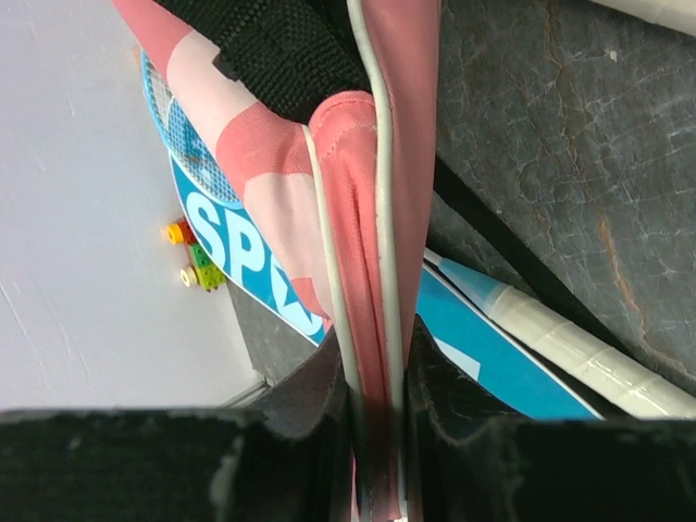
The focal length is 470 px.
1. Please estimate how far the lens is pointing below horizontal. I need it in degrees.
34
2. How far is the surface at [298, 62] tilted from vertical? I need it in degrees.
50
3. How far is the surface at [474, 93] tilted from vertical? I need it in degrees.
90
